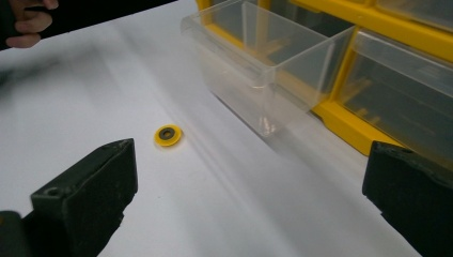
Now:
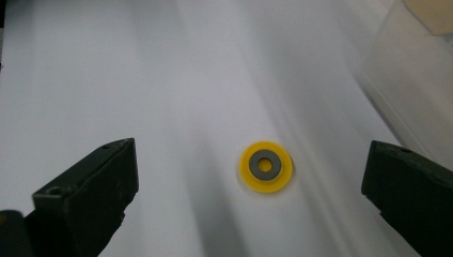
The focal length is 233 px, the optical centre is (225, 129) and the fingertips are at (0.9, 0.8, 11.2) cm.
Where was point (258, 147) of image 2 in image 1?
[163, 127]
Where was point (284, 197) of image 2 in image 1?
[179, 146]
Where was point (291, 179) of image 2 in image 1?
[180, 137]
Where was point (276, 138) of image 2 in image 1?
[172, 122]
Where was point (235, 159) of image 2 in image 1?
[152, 136]
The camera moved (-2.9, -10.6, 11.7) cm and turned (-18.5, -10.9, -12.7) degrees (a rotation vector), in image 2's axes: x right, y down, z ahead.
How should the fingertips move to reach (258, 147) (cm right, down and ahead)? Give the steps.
In image 1: (163, 127)
Lens distortion: small
With the camera's turn undone = (163, 127) rotated by (18.5, 10.9, 12.7) degrees = (217, 41)
Parallax in y = 41 - 147 = -106 px
Pixels from centre = 41 - 129 = -88 px
Depth = (focal length * move down - pixels from centre * move ahead) / parallax = (233 * (-10.6) - (-88) * 11.7) / (-106) = (-2469.8 - (-1029.6)) / (-106) = -1440.2 / (-106) = 13.6 cm
Right of the camera = (x - centre x) * depth / focal length = (258 - 225) * 13.6 / 233 = 1.9 cm
Down from the camera = (y - centre y) * depth / focal length = (147 - 129) * 13.6 / 233 = 1.1 cm
Offset = (right, down, depth) - fingertips = (1.9, 1.1, 13.6) - (0.9, 0.8, 11.2) = (1.0, 0.3, 2.4) cm
Between the fingers? no
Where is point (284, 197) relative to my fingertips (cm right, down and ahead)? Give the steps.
In image 1: (179, 146)
Lens distortion: small
With the camera's turn undone = (179, 146) rotated by (18.5, 10.9, 12.7) degrees = (229, 64)
Parallax in y = 64 - 197 = -133 px
Pixels from centre = 64 - 129 = -65 px
Depth = (focal length * move down - pixels from centre * move ahead) / parallax = (233 * (-10.6) - (-65) * 11.7) / (-133) = (-2469.8 - (-760.5)) / (-133) = -1709.3 / (-133) = 12.9 cm
Right of the camera = (x - centre x) * depth / focal length = (284 - 225) * 12.9 / 233 = 3.3 cm
Down from the camera = (y - centre y) * depth / focal length = (197 - 129) * 12.9 / 233 = 3.8 cm
Offset = (right, down, depth) - fingertips = (3.3, 3.8, 12.9) - (0.9, 0.8, 11.2) = (2.4, 3.0, 1.7) cm
Between the fingers? no
